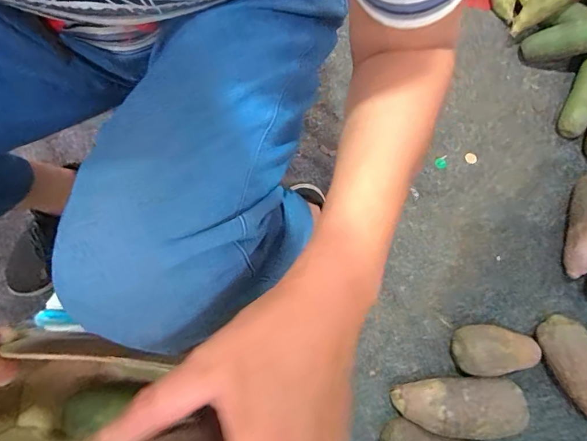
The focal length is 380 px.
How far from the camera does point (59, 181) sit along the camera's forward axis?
56.4 cm

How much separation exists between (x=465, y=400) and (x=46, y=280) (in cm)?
64.5

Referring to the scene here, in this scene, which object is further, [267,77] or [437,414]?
[437,414]

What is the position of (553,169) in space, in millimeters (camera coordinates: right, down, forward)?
(460, -91, 658)

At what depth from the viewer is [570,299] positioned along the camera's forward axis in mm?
630

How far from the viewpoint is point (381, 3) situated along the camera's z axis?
219 mm

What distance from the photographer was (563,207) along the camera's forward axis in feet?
2.101

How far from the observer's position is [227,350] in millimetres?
179

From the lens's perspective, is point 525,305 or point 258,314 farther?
point 525,305

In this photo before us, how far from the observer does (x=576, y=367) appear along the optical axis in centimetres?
56.0

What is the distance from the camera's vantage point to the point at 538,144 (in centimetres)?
67.1

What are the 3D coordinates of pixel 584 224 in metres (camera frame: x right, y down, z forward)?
(0.466, 0.004, 0.599)

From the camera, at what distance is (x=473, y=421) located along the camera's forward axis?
21.54 inches

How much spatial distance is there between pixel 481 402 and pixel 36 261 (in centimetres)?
69.1

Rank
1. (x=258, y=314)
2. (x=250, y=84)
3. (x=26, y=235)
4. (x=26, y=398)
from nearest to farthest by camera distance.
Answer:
(x=258, y=314), (x=250, y=84), (x=26, y=398), (x=26, y=235)

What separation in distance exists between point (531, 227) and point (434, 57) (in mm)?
521

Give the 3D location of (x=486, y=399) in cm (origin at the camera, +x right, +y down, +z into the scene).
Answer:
(27.4, 25.0, 55.2)

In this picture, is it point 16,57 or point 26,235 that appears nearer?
point 16,57

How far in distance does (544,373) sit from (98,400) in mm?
652

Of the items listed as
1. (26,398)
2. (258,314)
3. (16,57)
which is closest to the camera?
(258,314)

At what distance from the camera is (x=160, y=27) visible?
0.301m

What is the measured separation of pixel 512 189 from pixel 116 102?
2.084 feet

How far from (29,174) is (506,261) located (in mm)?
729
